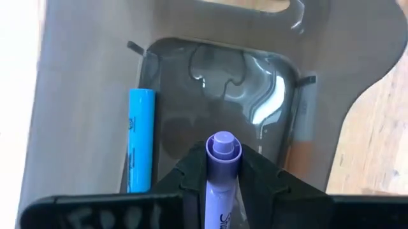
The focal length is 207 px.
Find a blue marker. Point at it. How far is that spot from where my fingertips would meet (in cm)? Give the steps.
Where the fingertips would meet: pixel (224, 152), depth: about 11.0 cm
Blue marker: pixel (141, 137), depth: about 14.8 cm
Forward = object depth - fingertip depth = 14.8 - 11.0 = 3.8 cm
Right of the fingertips: about -5.7 cm
Down from the fingertips: about -0.4 cm
Distance = sqrt(forward^2 + right^2 + down^2) = sqrt(3.8^2 + (-5.7)^2 + (-0.4)^2) = 6.9 cm
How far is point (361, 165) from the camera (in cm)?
15.6
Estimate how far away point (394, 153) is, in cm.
15.3
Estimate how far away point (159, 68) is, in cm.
16.2
